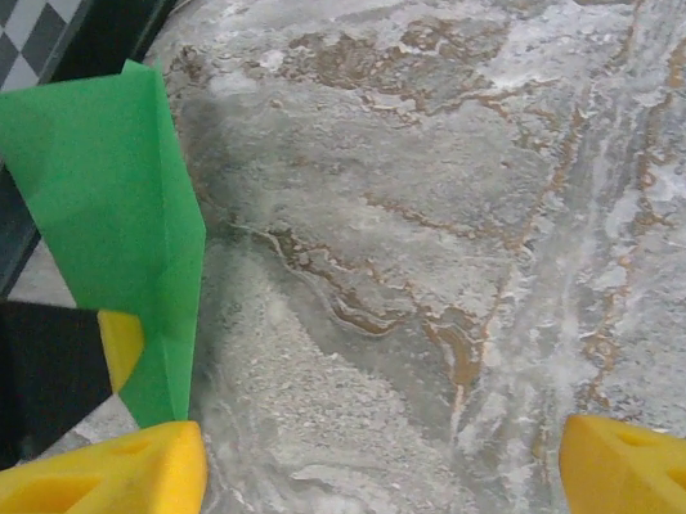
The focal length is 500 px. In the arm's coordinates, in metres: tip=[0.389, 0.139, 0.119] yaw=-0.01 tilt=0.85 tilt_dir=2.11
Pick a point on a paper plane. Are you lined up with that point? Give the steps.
Paper plane: pixel (107, 202)
Spot straight below the gripper: (527, 412)
Offset right in the image ≈ -0.159 m
Offset up in the image ≈ 0.090 m
Image right, in the arm's axes = (cos(yaw), sin(yaw)) = (cos(-0.01), sin(-0.01)) = (1.000, -0.010)
Image up, in the arm's axes = (-sin(yaw), cos(yaw)) = (0.010, 1.000)
Move = offset right × image right + offset up × image up = -0.159 × (1.000, -0.010) + 0.090 × (0.010, 1.000) = (-0.158, 0.092) m
New position = tip + move = (0.389, 0.139) + (-0.158, 0.092) = (0.231, 0.231) m
Distance to move = √((-0.158)² + 0.092²) = 0.183 m
Lined up (within 0.02 m)? 0.183 ≥ 0.02, so no
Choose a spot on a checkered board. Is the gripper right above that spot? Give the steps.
Checkered board: pixel (22, 10)
Spot straight below the gripper: (527, 412)
Offset right in the image ≈ -0.308 m
Offset up in the image ≈ 0.264 m
Image right, in the arm's axes = (cos(yaw), sin(yaw)) = (cos(-0.01), sin(-0.01)) = (1.000, -0.010)
Image up, in the arm's axes = (-sin(yaw), cos(yaw)) = (0.010, 1.000)
Move = offset right × image right + offset up × image up = -0.308 × (1.000, -0.010) + 0.264 × (0.010, 1.000) = (-0.305, 0.267) m
New position = tip + move = (0.389, 0.139) + (-0.305, 0.267) = (0.084, 0.406) m
Distance to move = √((-0.305)² + 0.267²) = 0.405 m
Lined up (within 0.02 m)? 0.405 ≥ 0.02, so no
